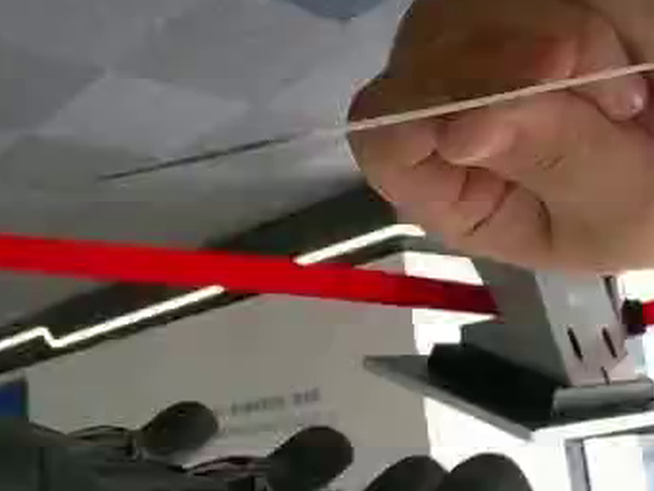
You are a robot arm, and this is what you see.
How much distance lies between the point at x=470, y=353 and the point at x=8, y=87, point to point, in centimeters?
approximately 149.2 centimeters
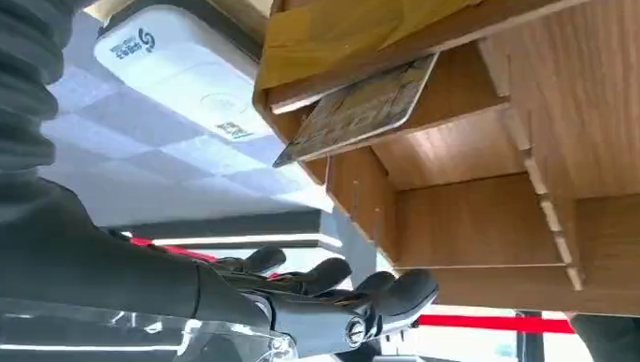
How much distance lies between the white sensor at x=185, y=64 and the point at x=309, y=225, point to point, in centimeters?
approximately 318.6 centimeters
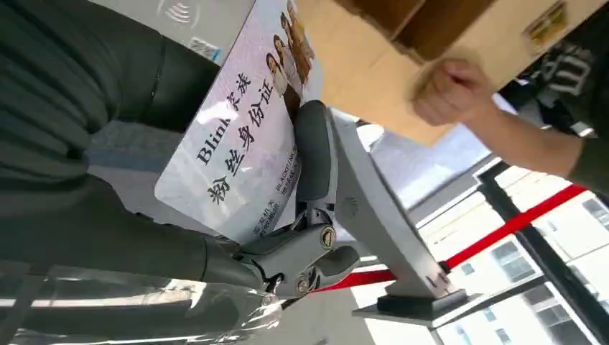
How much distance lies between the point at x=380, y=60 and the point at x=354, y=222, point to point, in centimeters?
approximately 100.3 centimeters
